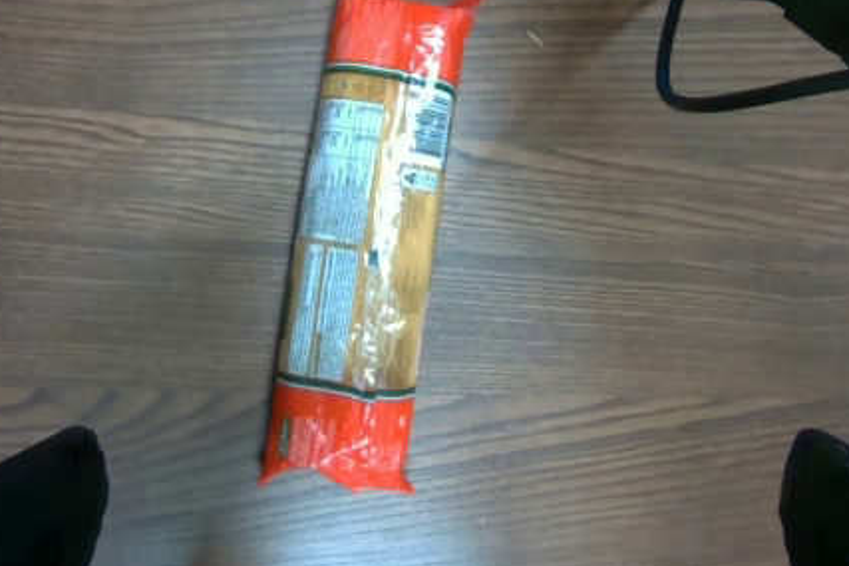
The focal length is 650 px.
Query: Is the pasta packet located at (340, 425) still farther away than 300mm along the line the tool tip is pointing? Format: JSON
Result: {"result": false}
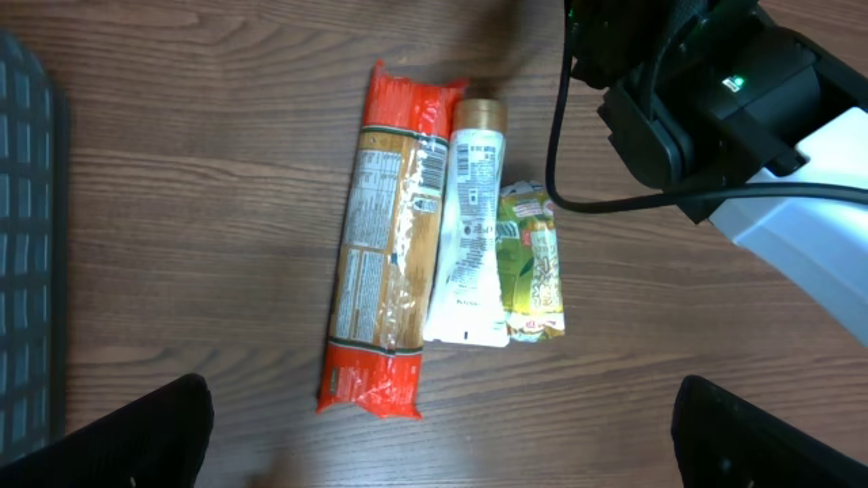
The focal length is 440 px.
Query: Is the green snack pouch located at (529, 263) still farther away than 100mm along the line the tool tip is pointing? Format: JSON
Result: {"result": true}
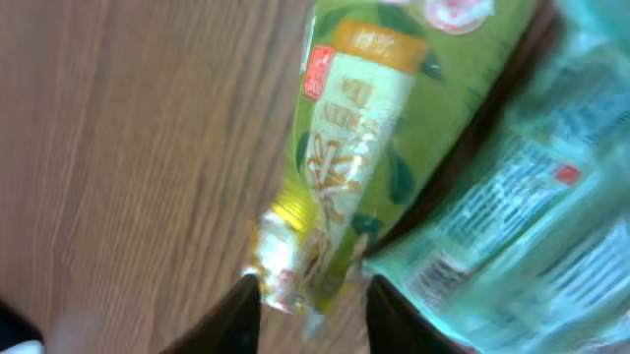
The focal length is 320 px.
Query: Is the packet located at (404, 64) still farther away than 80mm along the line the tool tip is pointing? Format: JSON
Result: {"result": false}
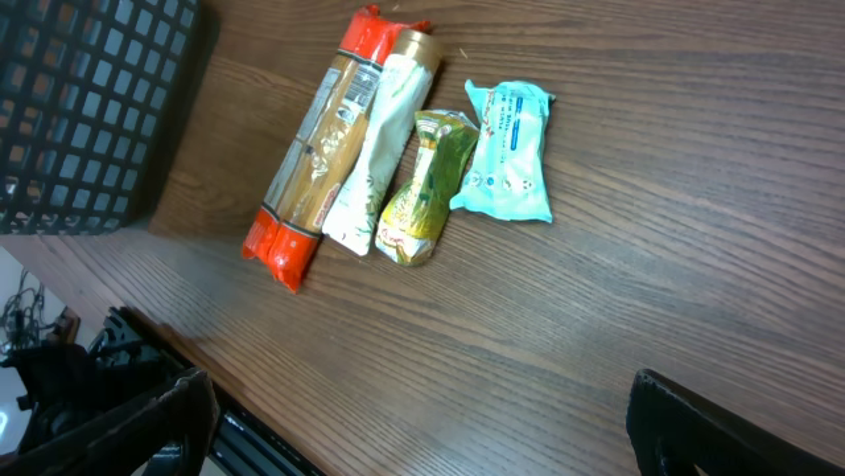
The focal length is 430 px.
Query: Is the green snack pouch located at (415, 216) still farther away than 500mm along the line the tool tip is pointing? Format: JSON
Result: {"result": false}
